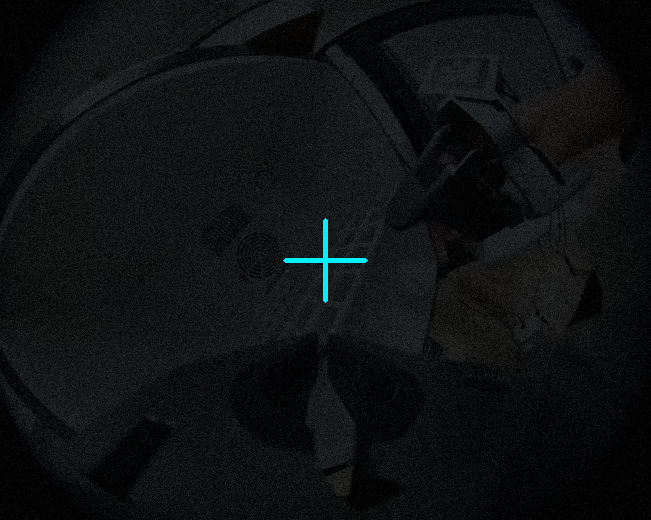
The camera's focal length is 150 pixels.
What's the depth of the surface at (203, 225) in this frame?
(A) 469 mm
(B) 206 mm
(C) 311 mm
B
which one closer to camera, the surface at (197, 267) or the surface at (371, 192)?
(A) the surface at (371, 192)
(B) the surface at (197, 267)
B
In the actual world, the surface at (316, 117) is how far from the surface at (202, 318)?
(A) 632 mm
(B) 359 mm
B
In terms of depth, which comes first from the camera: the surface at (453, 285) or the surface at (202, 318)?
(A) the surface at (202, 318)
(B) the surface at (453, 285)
A
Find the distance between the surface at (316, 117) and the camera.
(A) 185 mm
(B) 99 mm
A
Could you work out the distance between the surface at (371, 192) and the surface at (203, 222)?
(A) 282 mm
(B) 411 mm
A
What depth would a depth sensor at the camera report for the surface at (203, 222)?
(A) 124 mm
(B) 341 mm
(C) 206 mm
C
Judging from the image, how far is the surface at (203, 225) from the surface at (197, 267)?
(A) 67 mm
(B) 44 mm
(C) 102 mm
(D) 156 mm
A
